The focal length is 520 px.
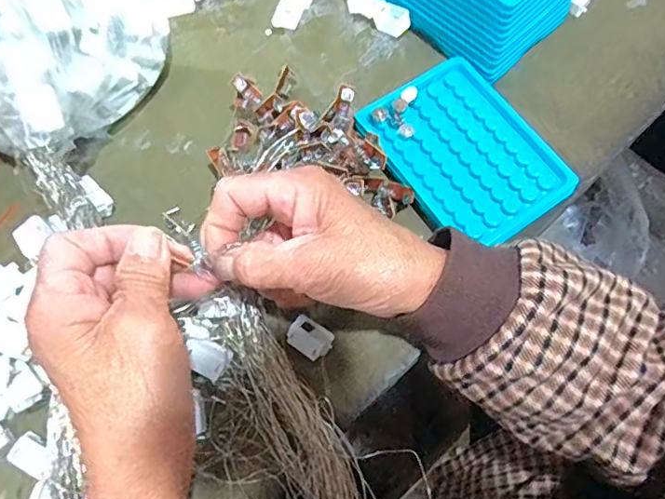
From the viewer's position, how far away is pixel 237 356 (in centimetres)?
31.6

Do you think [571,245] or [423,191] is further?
[571,245]

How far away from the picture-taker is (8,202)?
40.4 centimetres

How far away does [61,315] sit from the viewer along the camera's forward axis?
0.757 ft

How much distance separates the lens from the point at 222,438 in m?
0.314

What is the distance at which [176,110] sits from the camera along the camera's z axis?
415 mm

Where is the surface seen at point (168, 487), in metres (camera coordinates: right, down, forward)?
(-0.069, 0.102, 0.224)

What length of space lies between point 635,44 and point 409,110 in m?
0.195

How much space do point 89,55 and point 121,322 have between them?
8.52 inches

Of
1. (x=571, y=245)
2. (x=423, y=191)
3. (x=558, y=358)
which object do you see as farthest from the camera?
(x=571, y=245)

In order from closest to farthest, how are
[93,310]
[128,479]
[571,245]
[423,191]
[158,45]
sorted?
1. [128,479]
2. [93,310]
3. [423,191]
4. [158,45]
5. [571,245]

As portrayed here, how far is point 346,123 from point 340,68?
0.224 feet

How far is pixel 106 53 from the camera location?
1.231ft

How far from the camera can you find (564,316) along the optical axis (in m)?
0.274

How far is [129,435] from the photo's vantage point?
219mm

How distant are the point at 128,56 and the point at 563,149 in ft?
1.036

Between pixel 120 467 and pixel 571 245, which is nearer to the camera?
pixel 120 467

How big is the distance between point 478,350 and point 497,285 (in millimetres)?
37

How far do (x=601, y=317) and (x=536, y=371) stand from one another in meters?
0.048

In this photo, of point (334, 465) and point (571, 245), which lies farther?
point (571, 245)

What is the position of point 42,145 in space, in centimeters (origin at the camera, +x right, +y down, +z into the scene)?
(-17.4, -6.2, 34.0)

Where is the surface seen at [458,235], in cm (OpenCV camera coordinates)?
(7.1, -0.8, 28.9)

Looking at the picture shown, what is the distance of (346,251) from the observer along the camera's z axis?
0.261 metres
